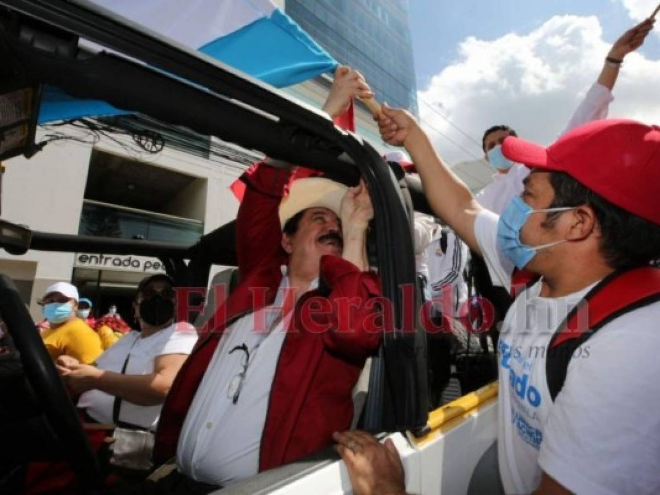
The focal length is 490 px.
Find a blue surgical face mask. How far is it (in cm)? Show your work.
Pixel: (514, 229)
Edge pixels: (511, 261), (528, 204)
Size in the image = √((528 − 511)² + (261 − 204)²) = 59 px
True size ≈ 11.2 cm
Depth = focal length × true size / size in the image = 490 × 11.2 / 59 = 93.0 cm
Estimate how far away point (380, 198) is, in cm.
80.8
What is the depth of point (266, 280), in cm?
119.3
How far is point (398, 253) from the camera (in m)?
0.794
